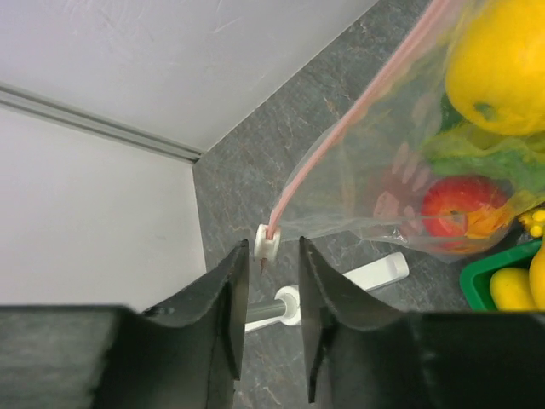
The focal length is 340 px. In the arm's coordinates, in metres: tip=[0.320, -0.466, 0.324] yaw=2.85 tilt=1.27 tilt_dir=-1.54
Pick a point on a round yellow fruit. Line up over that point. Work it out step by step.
Round yellow fruit: pixel (509, 283)
Going straight down, the gripper lands at: (476, 272)
Offset right in the picture ≈ 0.040 m
Offset up in the picture ≈ -0.013 m
Picture right, in the arm's axes = (cos(yaw), sin(yaw)) = (cos(2.85), sin(2.85)) = (-0.958, 0.287)
Picture up, in the arm's axes = (-sin(yaw), cos(yaw)) = (-0.287, -0.958)
Move = offset right · picture right + offset up · picture up = 0.040 · (-0.958, 0.287) + (-0.013) · (-0.287, -0.958) = (-0.035, 0.024) m
Target = tip + move = (0.320, -0.466) + (-0.035, 0.024) = (0.285, -0.442) m
Distance to move = √((-0.035)² + 0.024²) = 0.042 m
Lined up to begin with (within 0.02 m)? 0.042 ≥ 0.02, so no
